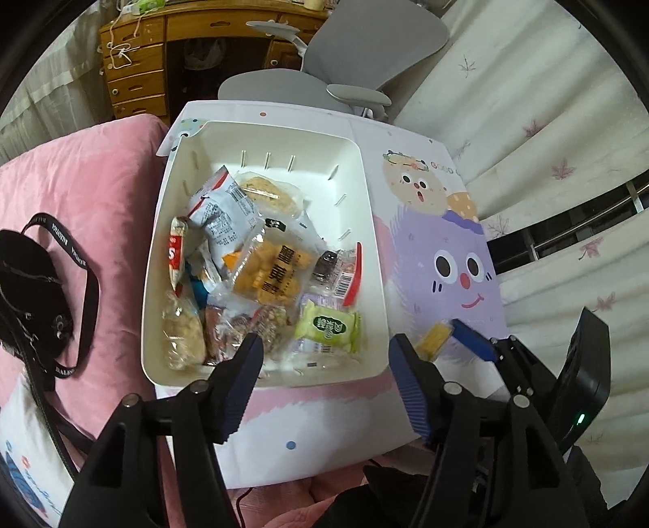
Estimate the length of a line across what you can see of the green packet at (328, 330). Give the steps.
Real size ~ 4.0 cm
Opposite edges: (325, 344), (334, 309)
Size in pixels = sqrt((334 - 325)**2 + (344 - 309)**2) = 36 px
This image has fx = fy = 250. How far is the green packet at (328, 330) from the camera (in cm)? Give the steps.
Depth = focal length * real size / size in pixels = 250 * 4.0 / 36 = 27.8 cm
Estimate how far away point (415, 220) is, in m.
0.442
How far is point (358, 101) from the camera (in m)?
0.512
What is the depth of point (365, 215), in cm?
30.1
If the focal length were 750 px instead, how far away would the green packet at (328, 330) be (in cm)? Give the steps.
Depth = focal length * real size / size in pixels = 750 * 4.0 / 36 = 83.3 cm
